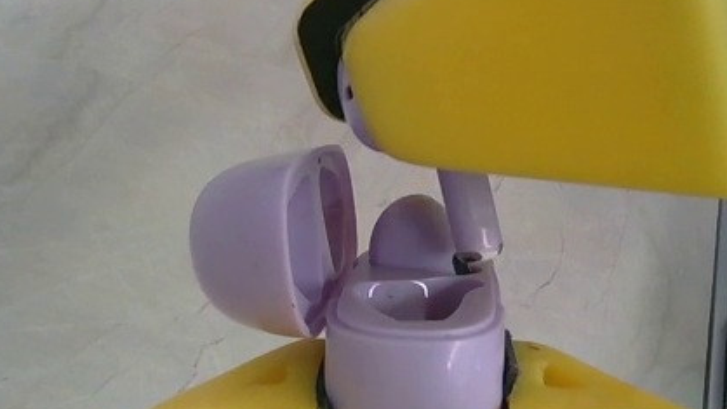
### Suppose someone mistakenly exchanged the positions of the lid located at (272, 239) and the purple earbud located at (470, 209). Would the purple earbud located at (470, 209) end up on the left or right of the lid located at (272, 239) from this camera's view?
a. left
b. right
a.

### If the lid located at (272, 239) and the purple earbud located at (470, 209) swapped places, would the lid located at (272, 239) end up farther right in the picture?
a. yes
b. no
a.

